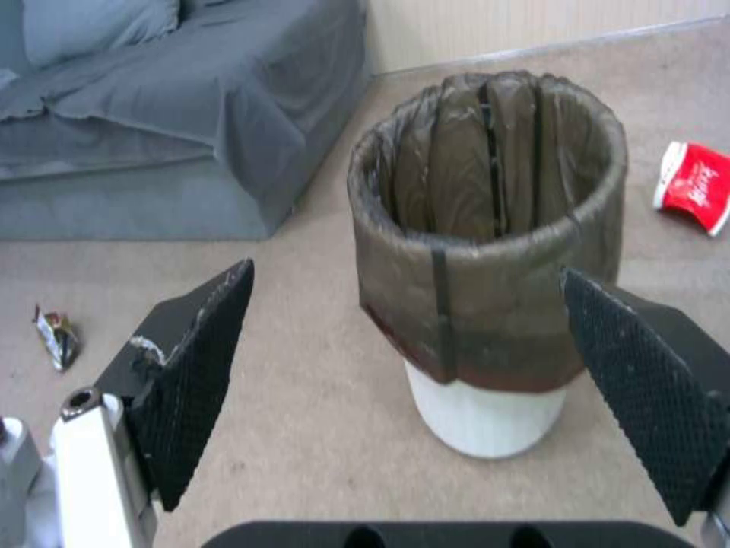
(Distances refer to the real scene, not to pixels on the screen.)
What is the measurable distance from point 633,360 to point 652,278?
0.559 m

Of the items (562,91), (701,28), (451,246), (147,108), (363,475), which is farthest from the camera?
(701,28)

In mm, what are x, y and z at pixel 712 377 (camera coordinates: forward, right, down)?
(70, 64, 14)

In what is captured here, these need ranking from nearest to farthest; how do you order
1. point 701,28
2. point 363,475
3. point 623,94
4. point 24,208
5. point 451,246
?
point 451,246 < point 363,475 < point 623,94 < point 701,28 < point 24,208

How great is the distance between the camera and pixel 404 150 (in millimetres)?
447

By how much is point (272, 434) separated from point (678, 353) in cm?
51.2

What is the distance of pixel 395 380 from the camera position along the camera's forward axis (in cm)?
52.8

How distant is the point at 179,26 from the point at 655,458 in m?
1.427

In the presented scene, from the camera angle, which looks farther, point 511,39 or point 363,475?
point 511,39

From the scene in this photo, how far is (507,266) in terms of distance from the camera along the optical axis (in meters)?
0.255

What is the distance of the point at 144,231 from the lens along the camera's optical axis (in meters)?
0.982

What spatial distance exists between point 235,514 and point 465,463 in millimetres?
288

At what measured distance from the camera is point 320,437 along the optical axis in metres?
0.500

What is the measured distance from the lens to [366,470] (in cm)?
45.5

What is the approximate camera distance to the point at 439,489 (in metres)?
0.421

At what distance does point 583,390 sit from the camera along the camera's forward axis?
0.454 metres

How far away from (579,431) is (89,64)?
1.369 meters

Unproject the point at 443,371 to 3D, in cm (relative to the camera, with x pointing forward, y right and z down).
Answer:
(32.6, 6.6, 6.1)

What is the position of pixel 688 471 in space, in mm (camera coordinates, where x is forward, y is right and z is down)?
(72, 62, 28)

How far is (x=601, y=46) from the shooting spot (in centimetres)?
106.9

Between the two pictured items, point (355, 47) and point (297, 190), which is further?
point (355, 47)

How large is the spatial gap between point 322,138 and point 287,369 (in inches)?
22.35

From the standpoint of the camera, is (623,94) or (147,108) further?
(623,94)
